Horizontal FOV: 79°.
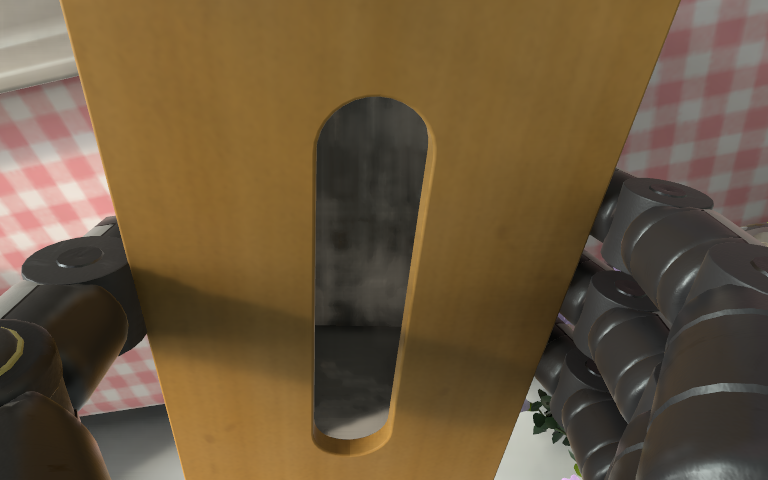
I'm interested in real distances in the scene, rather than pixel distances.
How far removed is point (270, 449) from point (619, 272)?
137mm

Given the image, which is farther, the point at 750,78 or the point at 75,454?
the point at 750,78

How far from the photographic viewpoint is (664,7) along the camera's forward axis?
10.0cm

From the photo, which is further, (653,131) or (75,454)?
(653,131)

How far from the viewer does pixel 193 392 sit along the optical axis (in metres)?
0.153

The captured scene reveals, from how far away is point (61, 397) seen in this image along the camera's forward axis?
0.095 m

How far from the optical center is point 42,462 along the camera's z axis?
0.071m

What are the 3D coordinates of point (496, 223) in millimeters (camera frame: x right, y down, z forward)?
(31, -4, 127)

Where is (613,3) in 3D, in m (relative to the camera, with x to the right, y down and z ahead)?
(0.049, -0.050, 0.099)

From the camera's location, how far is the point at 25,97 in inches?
10.10

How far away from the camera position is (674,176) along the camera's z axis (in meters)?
0.293

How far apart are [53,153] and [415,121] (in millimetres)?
219

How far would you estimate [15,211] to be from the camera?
0.977ft

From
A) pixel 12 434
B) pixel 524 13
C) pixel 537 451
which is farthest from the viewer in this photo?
pixel 537 451

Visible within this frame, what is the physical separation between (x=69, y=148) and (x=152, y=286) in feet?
0.661

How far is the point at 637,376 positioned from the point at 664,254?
0.098ft

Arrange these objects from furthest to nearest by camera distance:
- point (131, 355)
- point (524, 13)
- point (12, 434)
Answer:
point (131, 355) → point (524, 13) → point (12, 434)

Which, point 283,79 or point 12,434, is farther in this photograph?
point 283,79

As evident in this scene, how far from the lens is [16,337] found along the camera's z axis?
0.091 meters

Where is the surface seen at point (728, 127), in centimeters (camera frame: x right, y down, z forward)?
(20.3, -6.6, 27.5)

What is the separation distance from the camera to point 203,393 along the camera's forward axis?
153mm

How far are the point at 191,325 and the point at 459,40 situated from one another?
106 millimetres

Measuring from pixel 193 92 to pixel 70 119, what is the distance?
21.6 cm
